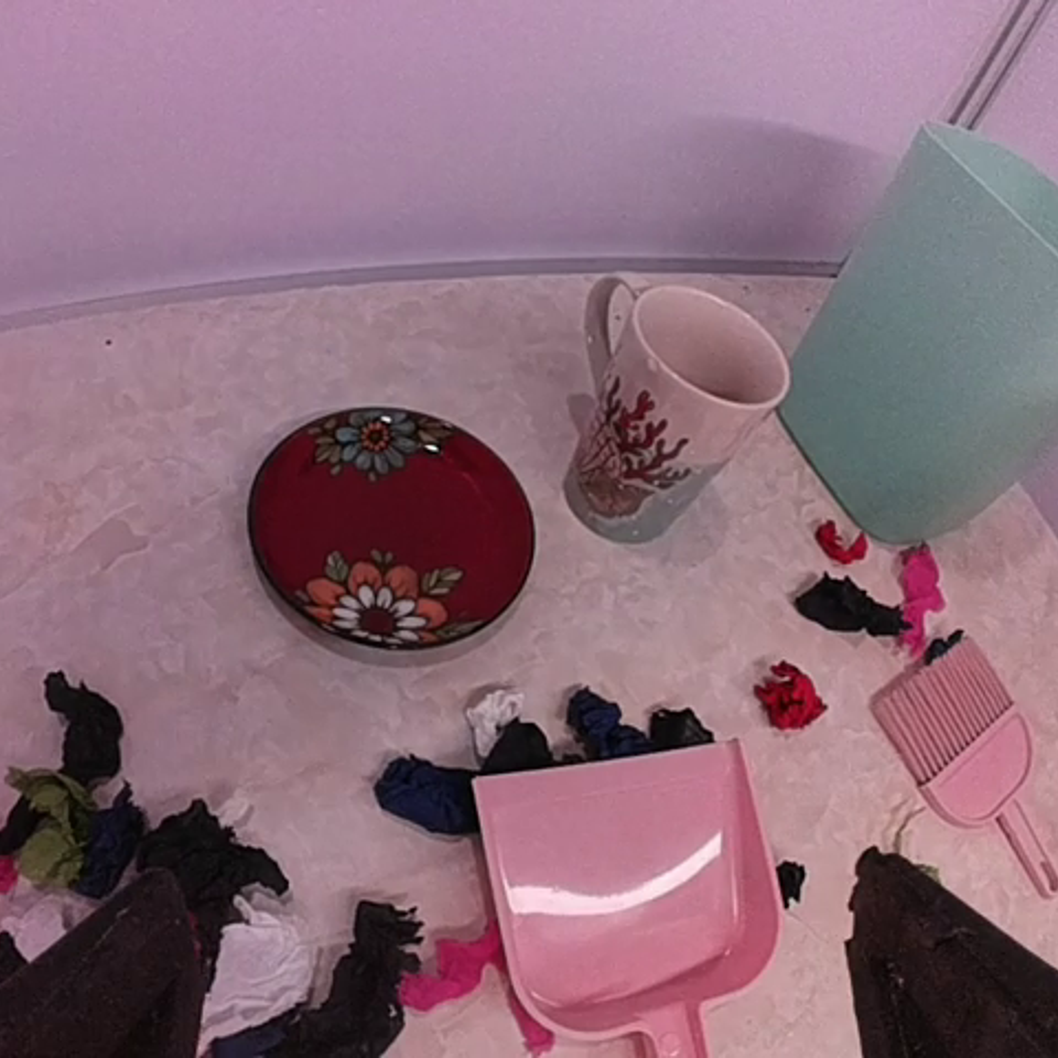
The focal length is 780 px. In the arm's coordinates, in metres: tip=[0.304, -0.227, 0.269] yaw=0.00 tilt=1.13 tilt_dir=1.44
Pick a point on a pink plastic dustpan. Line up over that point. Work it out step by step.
Pink plastic dustpan: at (635, 893)
Going straight down, the gripper lands at: (360, 1000)
Offset right in the picture ~ 0.127 m
Offset up in the picture ~ 0.054 m
Picture right, in the arm's axes = (cos(yaw), sin(yaw)) = (cos(0.00), sin(0.00)) = (1.000, 0.000)
Picture up, in the arm's axes = (-sin(yaw), cos(yaw)) = (0.000, 1.000)
Move = offset right * picture right + offset up * picture up = 0.127 * (1.000, 0.000) + 0.054 * (0.000, 1.000) = (0.127, 0.054) m
Target = tip + move = (0.304, -0.227) + (0.127, 0.054) = (0.431, -0.173) m
Length of the move = sqrt(0.127**2 + 0.054**2) = 0.138 m
Lined up already (within 0.02 m)? 0.138 >= 0.02, so no
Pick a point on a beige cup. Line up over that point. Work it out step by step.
Beige cup: at (691, 342)
Going straight down, the gripper lands at: (360, 1000)
Offset right in the picture ~ 0.147 m
Offset up in the picture ~ 0.334 m
Picture right, in the arm's axes = (cos(yaw), sin(yaw)) = (cos(0.00), sin(0.00)) = (1.000, 0.000)
Picture up, in the arm's axes = (-sin(yaw), cos(yaw)) = (0.000, 1.000)
Move = offset right * picture right + offset up * picture up = 0.147 * (1.000, 0.000) + 0.334 * (0.000, 1.000) = (0.147, 0.334) m
Target = tip + move = (0.304, -0.227) + (0.147, 0.334) = (0.451, 0.107) m
Length of the move = sqrt(0.147**2 + 0.334**2) = 0.365 m
Lined up already (within 0.02 m)? 0.365 >= 0.02, so no
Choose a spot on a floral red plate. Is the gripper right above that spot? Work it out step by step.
Floral red plate: at (391, 527)
Going straight down, the gripper lands at: (360, 1000)
Offset right in the picture ~ -0.002 m
Offset up in the picture ~ 0.249 m
Picture right, in the arm's axes = (cos(yaw), sin(yaw)) = (cos(0.00), sin(0.00)) = (1.000, 0.000)
Picture up, in the arm's axes = (-sin(yaw), cos(yaw)) = (0.000, 1.000)
Move = offset right * picture right + offset up * picture up = -0.002 * (1.000, 0.000) + 0.249 * (0.000, 1.000) = (-0.002, 0.249) m
Target = tip + move = (0.304, -0.227) + (-0.002, 0.249) = (0.302, 0.022) m
Length of the move = sqrt((-0.002)**2 + 0.249**2) = 0.249 m
Lined up (within 0.02 m)? 0.249 >= 0.02, so no
